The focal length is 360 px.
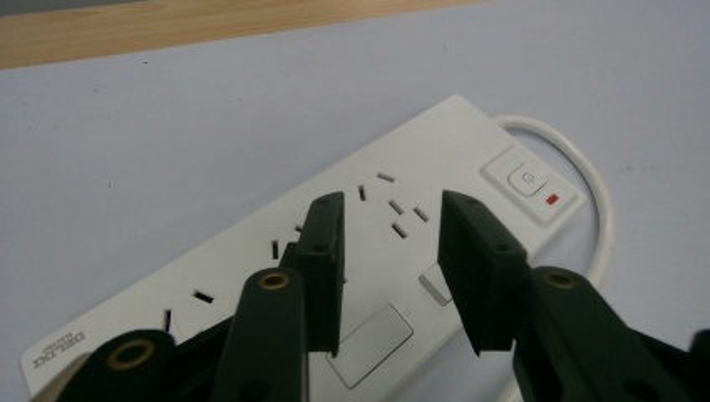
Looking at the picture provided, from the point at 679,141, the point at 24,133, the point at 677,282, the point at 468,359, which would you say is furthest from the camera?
the point at 679,141

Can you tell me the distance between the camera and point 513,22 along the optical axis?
11.02 inches

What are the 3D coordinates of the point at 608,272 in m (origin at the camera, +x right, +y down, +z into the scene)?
(0.122, 0.034, 0.174)

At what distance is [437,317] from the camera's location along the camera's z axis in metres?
0.132

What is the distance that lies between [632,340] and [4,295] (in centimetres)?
21.2

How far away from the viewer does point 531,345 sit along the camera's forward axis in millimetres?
67

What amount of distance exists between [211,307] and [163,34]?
24.4 centimetres

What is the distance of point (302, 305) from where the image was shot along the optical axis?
0.065 m

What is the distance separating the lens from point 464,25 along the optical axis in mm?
273

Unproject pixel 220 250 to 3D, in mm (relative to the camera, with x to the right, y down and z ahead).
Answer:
(-52, 19, 141)

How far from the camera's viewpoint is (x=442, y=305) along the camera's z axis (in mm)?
135

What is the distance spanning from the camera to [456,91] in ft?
0.767

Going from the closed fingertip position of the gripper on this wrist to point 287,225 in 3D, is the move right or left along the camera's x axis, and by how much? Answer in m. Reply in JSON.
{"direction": "left", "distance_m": 0.037}

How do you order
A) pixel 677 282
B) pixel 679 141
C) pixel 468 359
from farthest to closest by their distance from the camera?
pixel 679 141 → pixel 677 282 → pixel 468 359

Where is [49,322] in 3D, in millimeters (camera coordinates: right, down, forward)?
(-124, 49, 147)

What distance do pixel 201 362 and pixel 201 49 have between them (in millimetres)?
229

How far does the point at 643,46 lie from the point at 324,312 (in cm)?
33.0

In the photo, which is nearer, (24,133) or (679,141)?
(24,133)

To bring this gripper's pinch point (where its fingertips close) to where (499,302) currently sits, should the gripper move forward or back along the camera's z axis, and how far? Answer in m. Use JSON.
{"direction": "back", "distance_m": 0.039}

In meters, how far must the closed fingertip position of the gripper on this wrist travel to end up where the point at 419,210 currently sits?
0.046

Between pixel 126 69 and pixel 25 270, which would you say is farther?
pixel 126 69

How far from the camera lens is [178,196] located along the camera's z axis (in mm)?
180

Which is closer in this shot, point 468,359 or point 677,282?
point 468,359

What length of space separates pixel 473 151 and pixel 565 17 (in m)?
0.200

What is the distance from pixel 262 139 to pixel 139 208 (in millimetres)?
70

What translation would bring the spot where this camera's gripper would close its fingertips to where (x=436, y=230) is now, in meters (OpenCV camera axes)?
(0.024, 0.005, 0.038)

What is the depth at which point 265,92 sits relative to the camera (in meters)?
0.222
